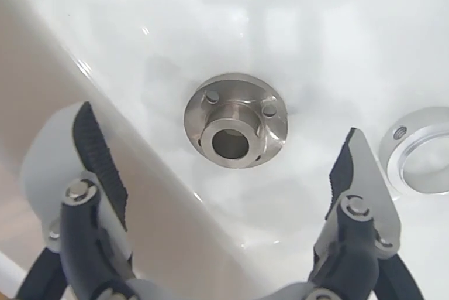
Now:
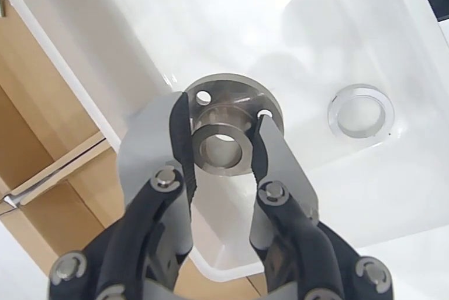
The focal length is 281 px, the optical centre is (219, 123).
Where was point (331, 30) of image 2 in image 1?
[411, 16]
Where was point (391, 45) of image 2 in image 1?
out of view
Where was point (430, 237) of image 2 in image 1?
out of view
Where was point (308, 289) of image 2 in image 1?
on the gripper
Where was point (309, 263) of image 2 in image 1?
on the gripper
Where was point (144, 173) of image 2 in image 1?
moved
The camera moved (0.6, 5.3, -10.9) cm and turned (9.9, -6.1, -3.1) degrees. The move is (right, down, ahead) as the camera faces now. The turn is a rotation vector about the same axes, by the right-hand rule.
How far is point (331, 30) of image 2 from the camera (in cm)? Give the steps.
Match in image 1: (411, 16)
Lens distortion: too large to triangulate
Estimated depth ≈ 22.1 cm
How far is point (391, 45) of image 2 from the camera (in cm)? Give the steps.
Match in image 1: out of view, so can't triangulate
Estimated depth ≈ 21.2 cm
